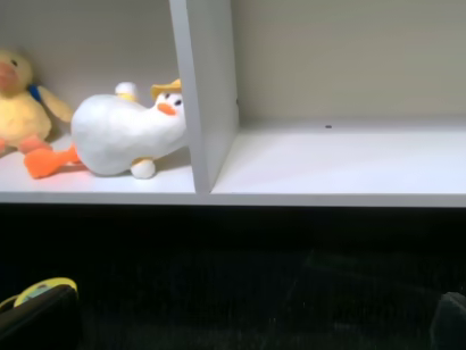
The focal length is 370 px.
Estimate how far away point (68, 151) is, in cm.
36.9
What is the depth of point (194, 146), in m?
0.31
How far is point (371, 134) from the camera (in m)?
0.41
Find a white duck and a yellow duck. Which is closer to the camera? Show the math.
White duck: pixel (126, 133), depth ≈ 33.2 cm
Yellow duck: pixel (10, 107), depth ≈ 40.9 cm
Compare the depths: 33.2 < 40.9
Closer: white duck
